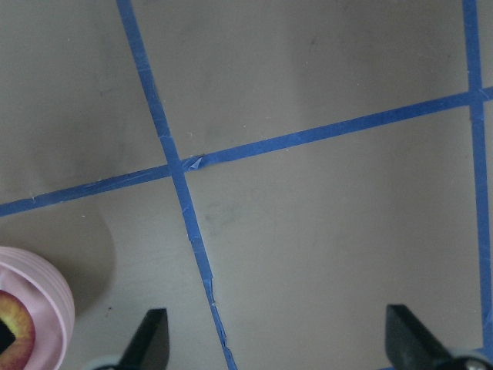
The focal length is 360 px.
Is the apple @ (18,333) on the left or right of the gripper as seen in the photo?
left
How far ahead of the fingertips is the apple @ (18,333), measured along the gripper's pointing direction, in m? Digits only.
0.081
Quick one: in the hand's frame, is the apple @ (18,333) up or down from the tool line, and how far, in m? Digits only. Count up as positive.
-0.054
